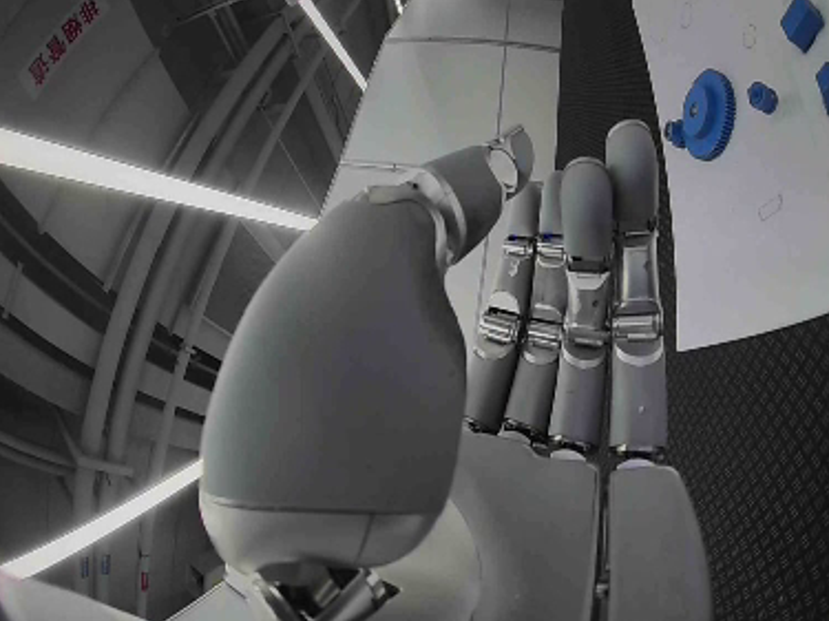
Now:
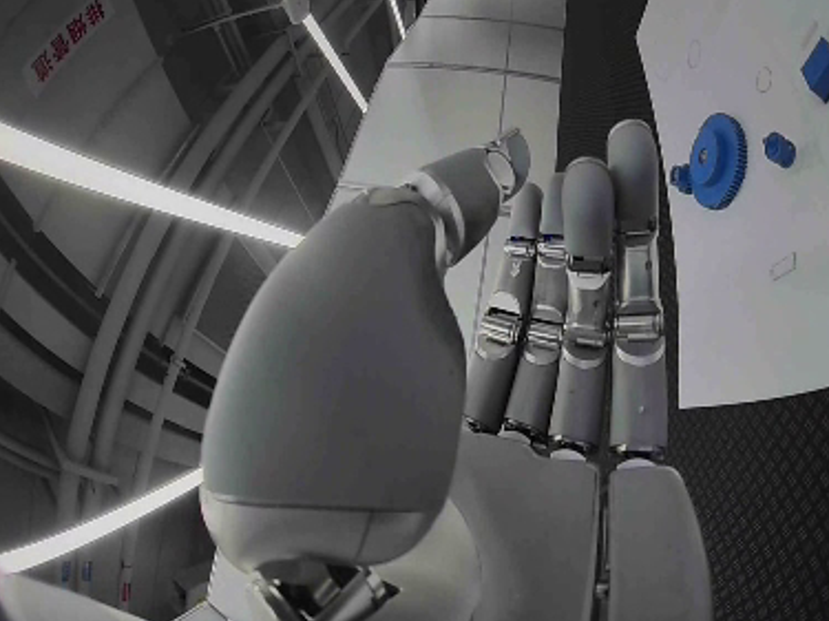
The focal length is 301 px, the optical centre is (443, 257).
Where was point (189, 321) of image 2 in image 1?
[196, 308]
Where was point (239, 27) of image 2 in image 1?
[235, 12]
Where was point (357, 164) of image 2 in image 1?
[357, 142]
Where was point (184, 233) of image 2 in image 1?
[189, 221]
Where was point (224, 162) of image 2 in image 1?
[225, 148]
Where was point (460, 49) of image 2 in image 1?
[459, 22]
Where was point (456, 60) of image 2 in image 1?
[455, 33]
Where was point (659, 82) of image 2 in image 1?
[654, 45]
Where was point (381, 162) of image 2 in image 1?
[382, 137]
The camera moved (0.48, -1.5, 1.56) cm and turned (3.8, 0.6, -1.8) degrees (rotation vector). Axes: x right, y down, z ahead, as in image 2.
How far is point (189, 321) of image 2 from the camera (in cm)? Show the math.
Same point in image 1: (196, 308)
Lens distortion: too large to triangulate
Depth ~ 163.1 cm
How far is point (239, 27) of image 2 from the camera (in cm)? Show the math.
Same point in image 1: (235, 12)
Lens distortion: too large to triangulate
Depth ~ 200.2 cm
